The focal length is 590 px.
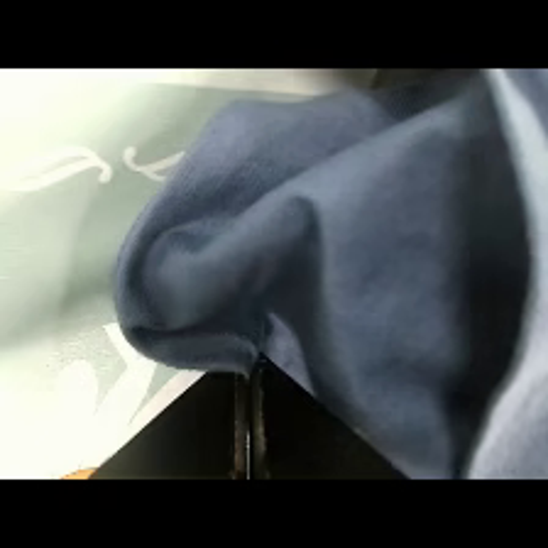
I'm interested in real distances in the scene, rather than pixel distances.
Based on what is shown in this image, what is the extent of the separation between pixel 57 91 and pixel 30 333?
0.060m

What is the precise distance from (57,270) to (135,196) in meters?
0.026

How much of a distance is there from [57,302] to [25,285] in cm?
1.0

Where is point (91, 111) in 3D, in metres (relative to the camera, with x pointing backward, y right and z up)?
(-0.128, -0.036, 0.038)

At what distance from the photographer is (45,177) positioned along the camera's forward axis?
12.9 cm

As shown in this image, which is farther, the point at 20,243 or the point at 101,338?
the point at 101,338

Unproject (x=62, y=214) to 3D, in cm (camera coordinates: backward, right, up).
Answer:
(-13.6, -4.5, 1.6)

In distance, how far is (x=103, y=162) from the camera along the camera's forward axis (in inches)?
5.36

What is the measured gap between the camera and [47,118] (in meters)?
0.123

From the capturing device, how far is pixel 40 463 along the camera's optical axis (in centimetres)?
17.0

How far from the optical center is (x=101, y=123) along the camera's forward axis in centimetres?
13.1

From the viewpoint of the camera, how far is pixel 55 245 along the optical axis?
138 mm

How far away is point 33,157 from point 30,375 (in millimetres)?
58

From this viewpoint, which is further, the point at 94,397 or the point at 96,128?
the point at 94,397

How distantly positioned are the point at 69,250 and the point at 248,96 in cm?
6.1

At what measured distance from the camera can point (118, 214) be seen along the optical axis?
14.6 cm

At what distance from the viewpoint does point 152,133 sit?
0.461ft

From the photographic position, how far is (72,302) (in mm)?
149

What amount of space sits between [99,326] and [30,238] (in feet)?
0.113

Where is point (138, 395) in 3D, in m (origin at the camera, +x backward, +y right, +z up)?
(-0.182, -0.036, -0.035)

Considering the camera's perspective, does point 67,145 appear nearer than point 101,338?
Yes
